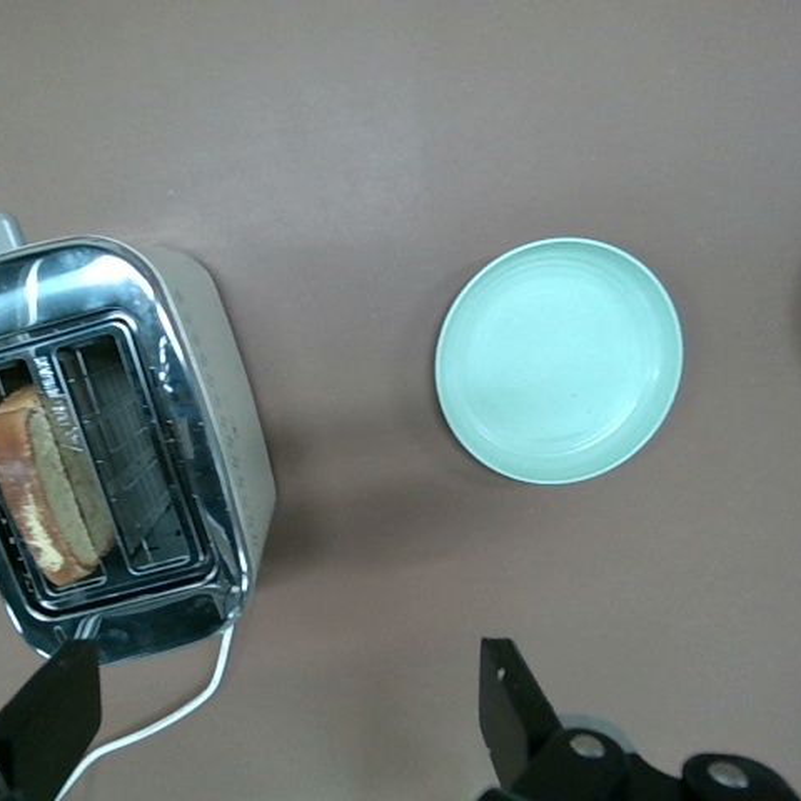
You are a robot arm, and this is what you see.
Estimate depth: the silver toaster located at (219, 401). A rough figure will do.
Looks like 40 centimetres.
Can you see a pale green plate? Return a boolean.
true
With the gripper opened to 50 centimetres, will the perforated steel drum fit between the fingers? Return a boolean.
The camera can't see the perforated steel drum from here.
